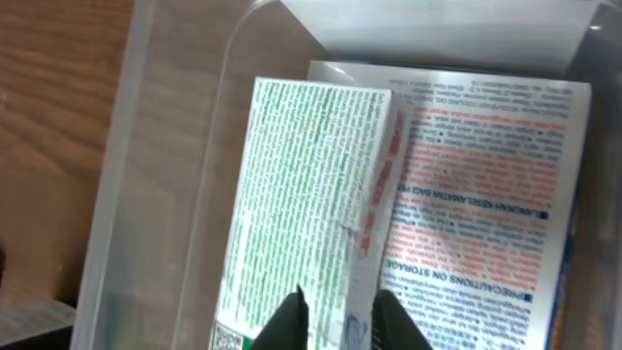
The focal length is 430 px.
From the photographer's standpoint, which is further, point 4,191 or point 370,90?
point 4,191

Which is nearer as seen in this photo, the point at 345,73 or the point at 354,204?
the point at 354,204

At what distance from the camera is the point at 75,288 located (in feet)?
0.842

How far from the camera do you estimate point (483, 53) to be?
14.6 cm

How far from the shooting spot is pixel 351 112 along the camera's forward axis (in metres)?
0.132

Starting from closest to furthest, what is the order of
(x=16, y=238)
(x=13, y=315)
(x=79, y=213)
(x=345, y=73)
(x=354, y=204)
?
(x=354, y=204) < (x=345, y=73) < (x=13, y=315) < (x=79, y=213) < (x=16, y=238)

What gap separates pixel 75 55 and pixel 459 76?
239 mm

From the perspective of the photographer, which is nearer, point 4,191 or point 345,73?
point 345,73

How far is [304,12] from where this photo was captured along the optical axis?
0.146 m

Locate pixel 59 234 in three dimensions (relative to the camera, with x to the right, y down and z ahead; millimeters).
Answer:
(-150, 36, 266)

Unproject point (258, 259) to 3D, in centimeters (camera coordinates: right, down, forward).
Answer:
(-1.7, 2.8, 14.2)

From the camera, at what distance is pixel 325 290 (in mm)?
131

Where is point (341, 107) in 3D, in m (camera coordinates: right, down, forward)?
(0.010, -0.021, 0.133)

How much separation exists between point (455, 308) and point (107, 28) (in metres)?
0.249

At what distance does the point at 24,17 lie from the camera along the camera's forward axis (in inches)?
11.71

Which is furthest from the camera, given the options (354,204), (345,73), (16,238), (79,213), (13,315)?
(16,238)

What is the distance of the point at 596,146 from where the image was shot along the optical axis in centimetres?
14.9

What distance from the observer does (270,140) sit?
14.3cm

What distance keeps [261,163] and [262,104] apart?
0.020 meters

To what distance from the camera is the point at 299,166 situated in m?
0.138

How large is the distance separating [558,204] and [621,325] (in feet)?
0.183

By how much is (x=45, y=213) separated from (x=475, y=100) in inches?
10.24

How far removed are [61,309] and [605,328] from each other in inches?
10.13
